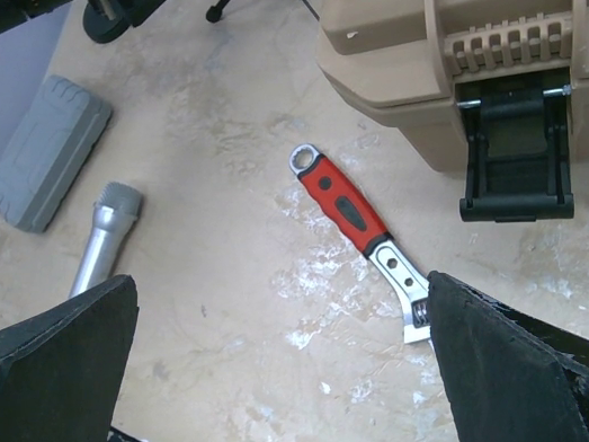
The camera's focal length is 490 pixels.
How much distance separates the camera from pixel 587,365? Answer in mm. 80 millimetres
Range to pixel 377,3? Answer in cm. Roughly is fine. 22 centimetres
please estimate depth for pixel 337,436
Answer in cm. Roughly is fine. 39 centimetres
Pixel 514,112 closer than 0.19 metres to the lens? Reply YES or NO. NO
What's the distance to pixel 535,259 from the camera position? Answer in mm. 360 millimetres
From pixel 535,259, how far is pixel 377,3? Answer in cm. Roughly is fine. 23 centimetres
